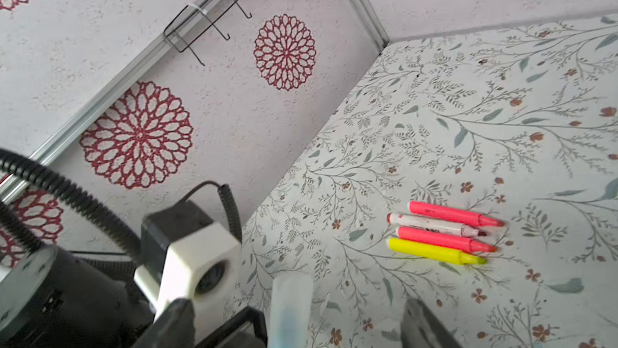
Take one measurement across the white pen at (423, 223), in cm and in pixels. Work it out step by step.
Actual span ≈ 12.2 cm
Edge pixels: (386, 217), (484, 233)
Span in pixels = √((484 − 386)² + (233 − 217)²) = 99 px
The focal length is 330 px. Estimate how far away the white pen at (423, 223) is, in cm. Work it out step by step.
Depth = focal length × actual span ÷ span in pixels = 330 × 12.2 ÷ 99 = 40.7 cm
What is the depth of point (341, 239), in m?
0.517
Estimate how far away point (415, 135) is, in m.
0.565
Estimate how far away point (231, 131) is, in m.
0.759
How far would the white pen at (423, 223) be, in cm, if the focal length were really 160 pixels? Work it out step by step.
Depth = focal length × actual span ÷ span in pixels = 160 × 12.2 ÷ 99 = 19.7 cm
